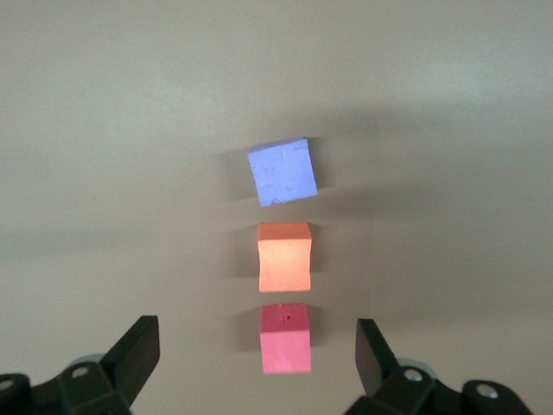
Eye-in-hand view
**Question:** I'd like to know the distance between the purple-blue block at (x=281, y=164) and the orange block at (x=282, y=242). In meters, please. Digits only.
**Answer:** 0.086

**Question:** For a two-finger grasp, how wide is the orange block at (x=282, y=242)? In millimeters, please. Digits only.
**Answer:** 56

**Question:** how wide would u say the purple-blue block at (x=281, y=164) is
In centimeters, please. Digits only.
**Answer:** 6.1

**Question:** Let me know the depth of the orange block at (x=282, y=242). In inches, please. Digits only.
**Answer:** 14.6

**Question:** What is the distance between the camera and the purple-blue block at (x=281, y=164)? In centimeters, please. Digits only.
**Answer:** 34.5

